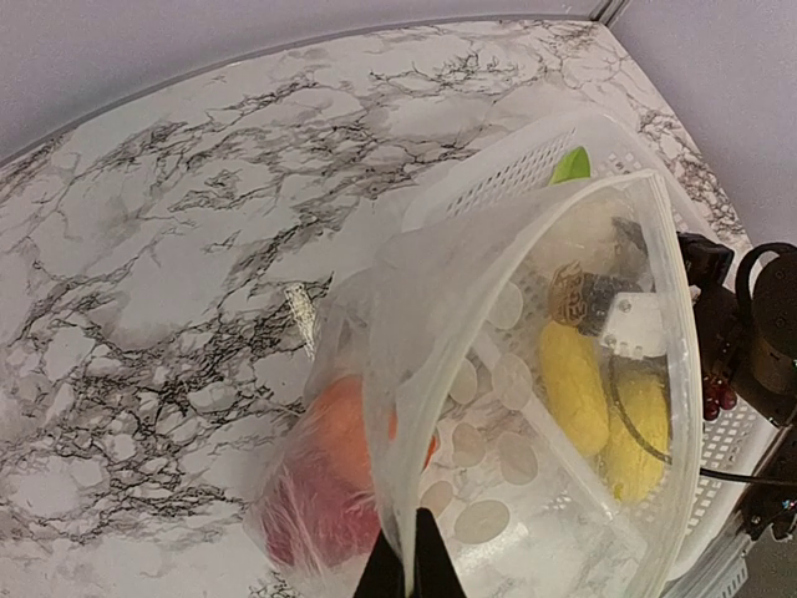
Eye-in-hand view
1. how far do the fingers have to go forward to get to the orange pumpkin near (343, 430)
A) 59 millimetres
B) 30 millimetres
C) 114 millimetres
C
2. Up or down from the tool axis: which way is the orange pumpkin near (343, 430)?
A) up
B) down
B
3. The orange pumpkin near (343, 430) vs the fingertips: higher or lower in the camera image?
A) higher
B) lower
A
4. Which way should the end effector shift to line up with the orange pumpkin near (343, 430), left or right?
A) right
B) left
B
